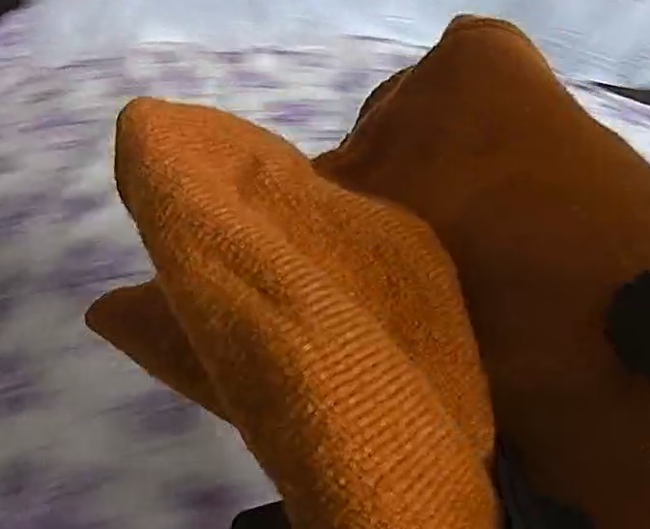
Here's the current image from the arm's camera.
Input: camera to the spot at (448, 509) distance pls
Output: It's roughly 7.7cm from the lens.
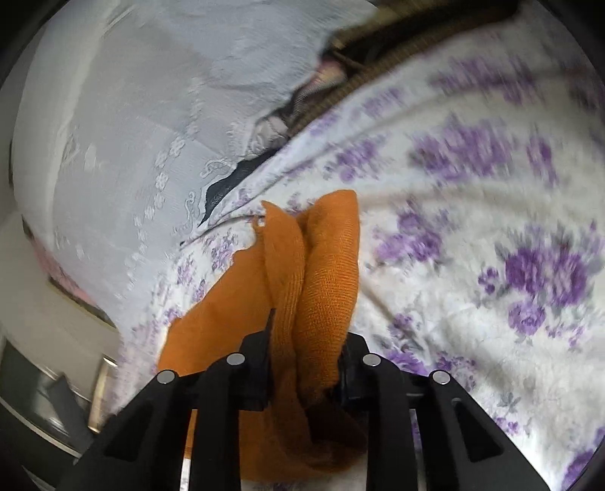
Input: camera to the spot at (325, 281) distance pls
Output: It's roughly 10.7cm from the lens.
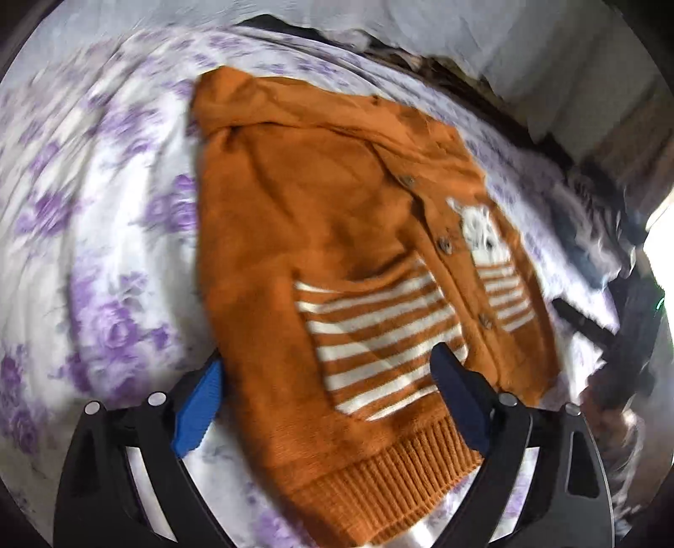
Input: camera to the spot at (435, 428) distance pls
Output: It's roughly 10.7cm from the lens.
